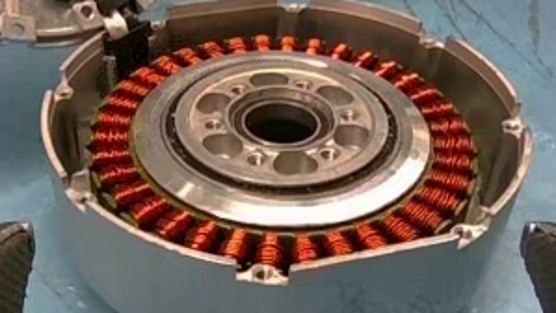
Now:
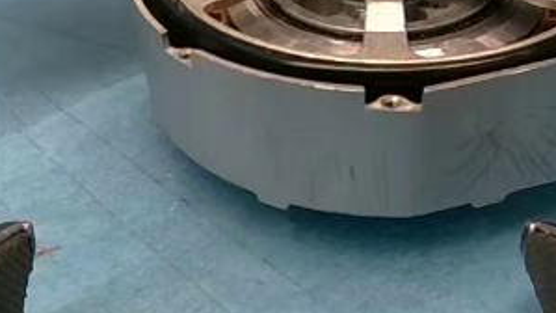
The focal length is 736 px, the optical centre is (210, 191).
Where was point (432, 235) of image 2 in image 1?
out of view
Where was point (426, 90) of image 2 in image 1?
[292, 268]
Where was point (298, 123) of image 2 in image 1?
[179, 281]
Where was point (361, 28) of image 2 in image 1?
[253, 176]
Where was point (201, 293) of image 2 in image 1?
out of view
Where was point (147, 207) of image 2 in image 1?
out of view
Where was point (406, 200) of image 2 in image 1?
out of view
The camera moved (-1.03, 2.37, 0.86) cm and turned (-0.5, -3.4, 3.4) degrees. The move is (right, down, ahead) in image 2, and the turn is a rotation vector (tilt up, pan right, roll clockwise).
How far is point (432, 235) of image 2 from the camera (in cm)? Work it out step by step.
Same point in image 1: out of view, so can't triangulate
Estimated depth ~ 12.8 cm
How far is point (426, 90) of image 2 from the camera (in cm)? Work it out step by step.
Same point in image 1: (292, 268)
Lens distortion: small
Corrected for the turn = (292, 268) rotated by (0.5, 3.4, -3.4) degrees = (341, 256)
Shift in y = 256 - 90 = 166 px
Pixels from centre = 256 - 191 = 65 px
Depth = (focal length * move down - pixels from centre * move ahead) / shift = (736 * 2.37 - 65 * 0.86) / 166 = (1744.32 - 55.9) / 166 = 1688.42 / 166 = 10.2 cm
